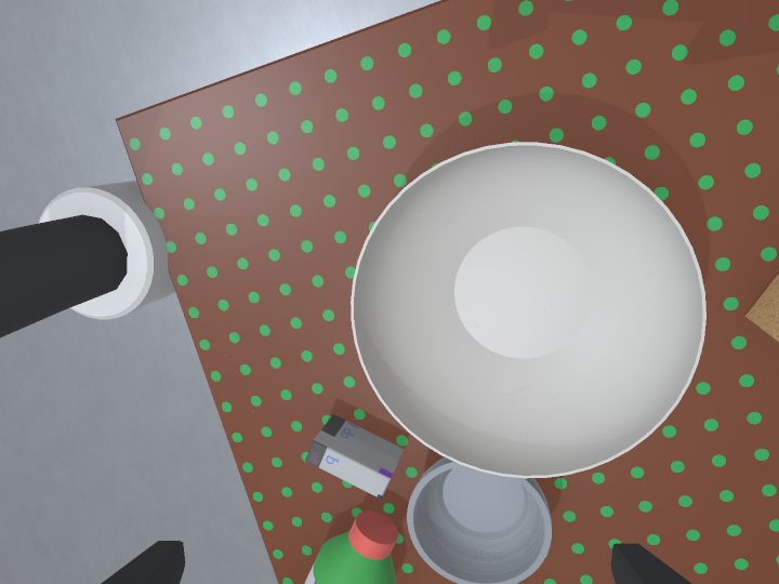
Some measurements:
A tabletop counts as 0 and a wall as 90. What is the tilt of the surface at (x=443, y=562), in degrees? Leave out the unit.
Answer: 84
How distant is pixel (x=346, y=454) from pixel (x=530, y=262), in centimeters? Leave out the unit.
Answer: 16.3
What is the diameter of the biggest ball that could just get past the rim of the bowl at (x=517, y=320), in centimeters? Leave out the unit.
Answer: 17.7
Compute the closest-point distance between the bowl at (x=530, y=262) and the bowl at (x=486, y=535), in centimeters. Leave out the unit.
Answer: 0.8
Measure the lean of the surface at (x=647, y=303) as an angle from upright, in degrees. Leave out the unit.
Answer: 48
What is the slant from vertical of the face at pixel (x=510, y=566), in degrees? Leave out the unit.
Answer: 11
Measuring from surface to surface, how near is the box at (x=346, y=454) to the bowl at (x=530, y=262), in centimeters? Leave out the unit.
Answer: 4.6
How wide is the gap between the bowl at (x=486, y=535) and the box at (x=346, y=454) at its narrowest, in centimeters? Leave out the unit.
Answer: 1.5
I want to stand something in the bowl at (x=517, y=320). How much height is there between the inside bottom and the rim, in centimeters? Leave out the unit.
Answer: 5.7
